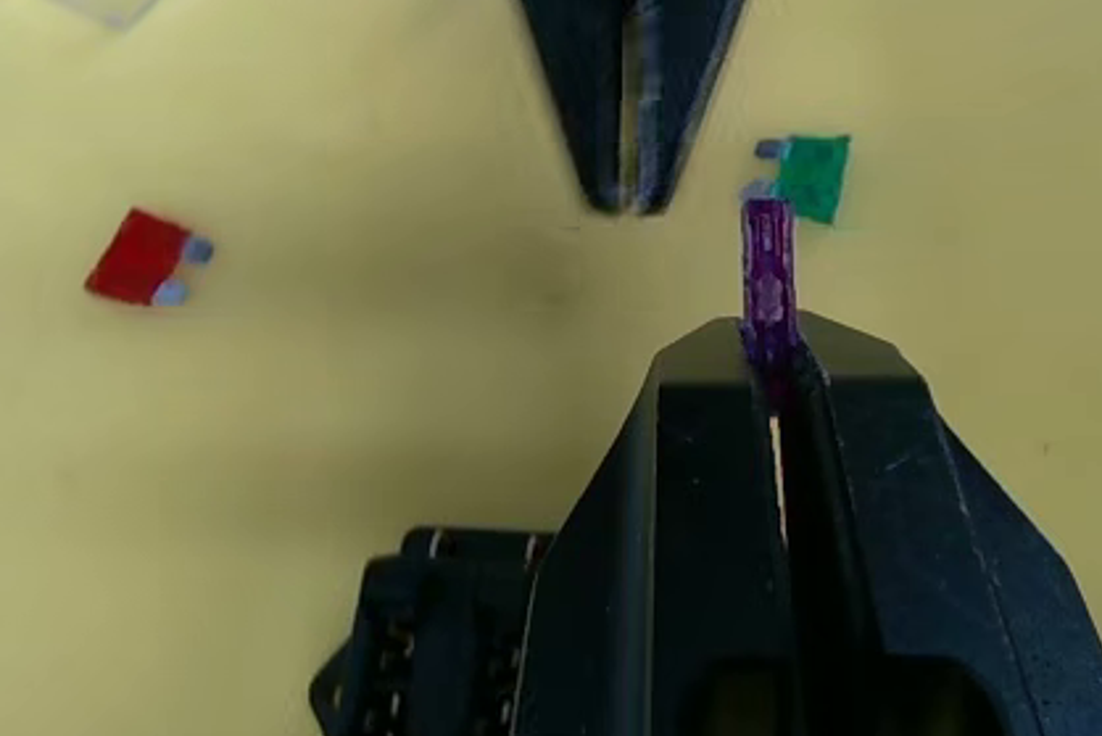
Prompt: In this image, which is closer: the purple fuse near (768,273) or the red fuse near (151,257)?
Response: the purple fuse

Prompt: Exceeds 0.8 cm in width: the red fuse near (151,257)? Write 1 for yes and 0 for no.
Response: 1

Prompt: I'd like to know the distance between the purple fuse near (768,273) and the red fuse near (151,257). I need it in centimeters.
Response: 16.2 cm

